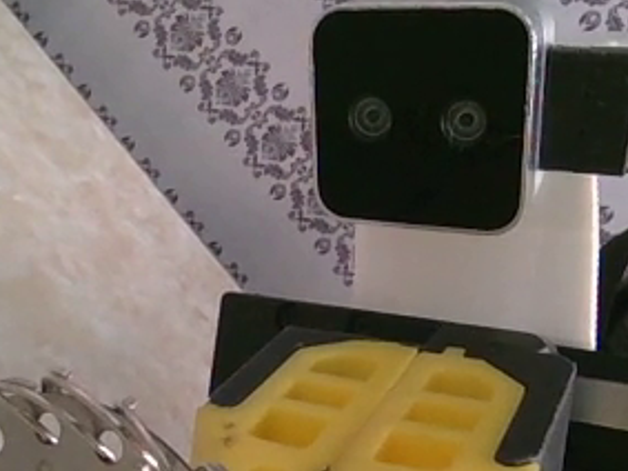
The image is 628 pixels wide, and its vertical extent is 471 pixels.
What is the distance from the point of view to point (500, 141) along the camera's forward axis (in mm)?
167

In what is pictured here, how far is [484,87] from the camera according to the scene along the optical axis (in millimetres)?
165

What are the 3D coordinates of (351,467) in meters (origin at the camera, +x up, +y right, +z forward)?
(-0.031, 0.005, 0.114)

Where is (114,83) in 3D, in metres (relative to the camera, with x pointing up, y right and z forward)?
(0.130, -0.174, 0.765)

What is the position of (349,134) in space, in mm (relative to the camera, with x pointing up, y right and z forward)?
(20, 7, 177)

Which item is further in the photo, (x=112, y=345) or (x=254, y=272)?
(x=254, y=272)

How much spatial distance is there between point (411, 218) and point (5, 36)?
1.785 feet

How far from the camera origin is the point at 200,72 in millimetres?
744

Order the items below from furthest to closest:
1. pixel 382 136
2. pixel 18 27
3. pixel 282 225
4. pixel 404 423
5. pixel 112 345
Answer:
pixel 282 225
pixel 18 27
pixel 112 345
pixel 382 136
pixel 404 423

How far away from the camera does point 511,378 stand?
0.467 feet

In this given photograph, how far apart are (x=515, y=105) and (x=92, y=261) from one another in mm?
409

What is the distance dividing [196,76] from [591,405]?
616mm

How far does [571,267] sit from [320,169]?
0.175 ft

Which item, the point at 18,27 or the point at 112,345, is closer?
the point at 112,345

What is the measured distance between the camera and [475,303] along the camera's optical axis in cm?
18.1

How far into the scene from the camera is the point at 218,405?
132mm

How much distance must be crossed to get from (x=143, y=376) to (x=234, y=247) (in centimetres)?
28.0

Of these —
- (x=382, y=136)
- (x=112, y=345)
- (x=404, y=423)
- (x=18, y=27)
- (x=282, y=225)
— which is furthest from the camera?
(x=282, y=225)

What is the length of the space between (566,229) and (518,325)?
2.2cm

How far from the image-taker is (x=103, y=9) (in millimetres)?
756

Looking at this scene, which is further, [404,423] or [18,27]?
[18,27]

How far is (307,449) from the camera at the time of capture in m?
0.118

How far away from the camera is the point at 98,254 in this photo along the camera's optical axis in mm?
543
